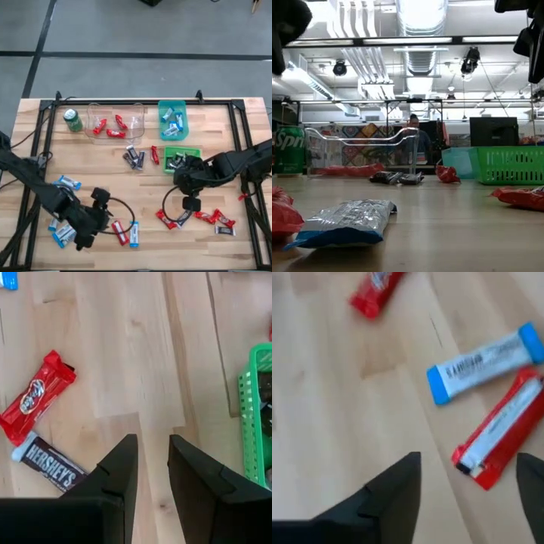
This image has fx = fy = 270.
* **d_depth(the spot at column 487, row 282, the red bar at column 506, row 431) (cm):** 6.0
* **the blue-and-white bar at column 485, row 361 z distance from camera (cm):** 20.9
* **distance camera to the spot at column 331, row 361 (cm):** 26.7
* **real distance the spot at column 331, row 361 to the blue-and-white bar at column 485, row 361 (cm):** 14.3
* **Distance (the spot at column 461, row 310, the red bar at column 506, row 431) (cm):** 12.1
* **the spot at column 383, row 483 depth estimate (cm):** 7.8
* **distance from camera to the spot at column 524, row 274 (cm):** 23.5
